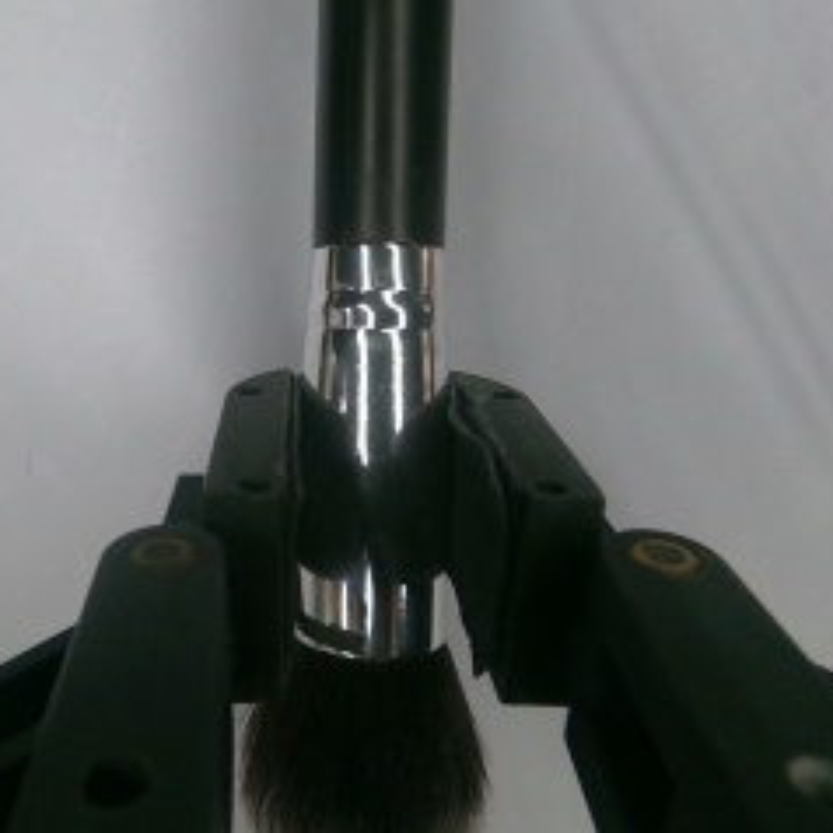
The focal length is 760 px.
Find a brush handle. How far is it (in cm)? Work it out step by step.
Location: (386, 36)
Opposite edges: (320, 122), (446, 126)
Size in pixels = sqrt((446 - 320)^2 + (126 - 122)^2) = 126 px
Actual size ≈ 1.3 cm
Distance from the camera = focal length * actual size / size in pixels = 760 * 1.3 / 126 = 7.8 cm
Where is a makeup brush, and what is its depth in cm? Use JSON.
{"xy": [365, 768], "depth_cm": 8.4}
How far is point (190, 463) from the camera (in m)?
0.13
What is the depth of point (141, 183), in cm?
12.9
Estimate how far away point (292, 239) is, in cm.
13.0
